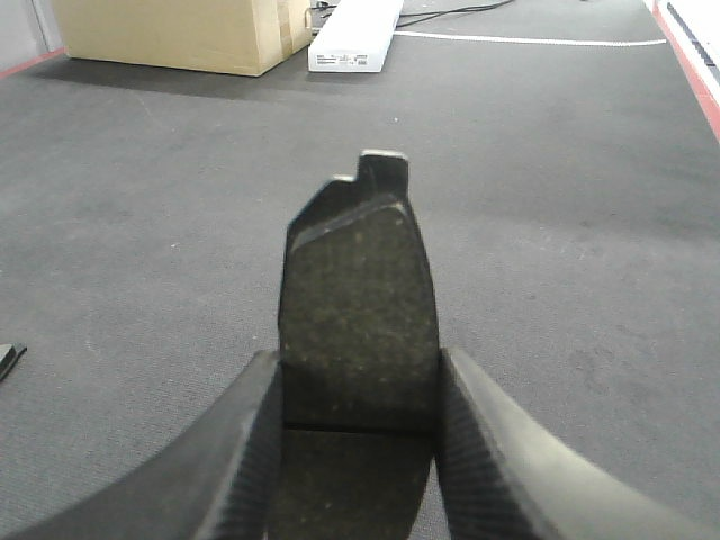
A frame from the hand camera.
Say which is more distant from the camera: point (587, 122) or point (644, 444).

Point (587, 122)

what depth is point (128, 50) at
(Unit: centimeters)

111.7 cm

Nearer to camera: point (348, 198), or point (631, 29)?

Point (348, 198)

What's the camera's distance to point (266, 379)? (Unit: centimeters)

11.0 cm

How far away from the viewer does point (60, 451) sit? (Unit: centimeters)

40.0 cm

